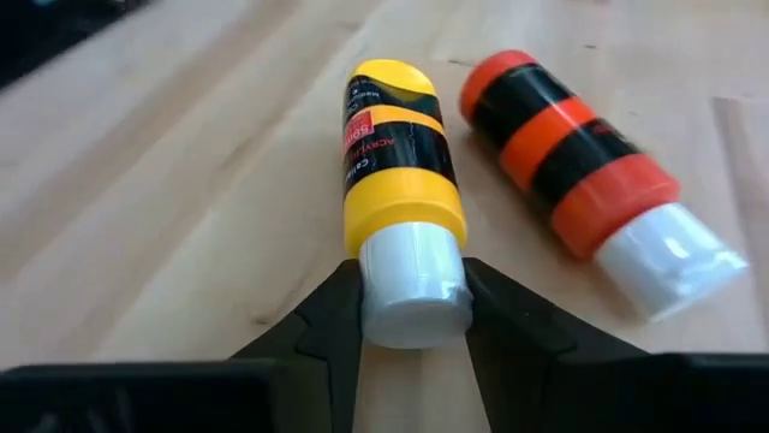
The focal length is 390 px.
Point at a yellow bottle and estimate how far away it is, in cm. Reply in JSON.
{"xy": [404, 215], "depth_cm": 10.0}
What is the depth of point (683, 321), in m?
0.12
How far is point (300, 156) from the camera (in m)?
0.16
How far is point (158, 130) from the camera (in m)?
0.18
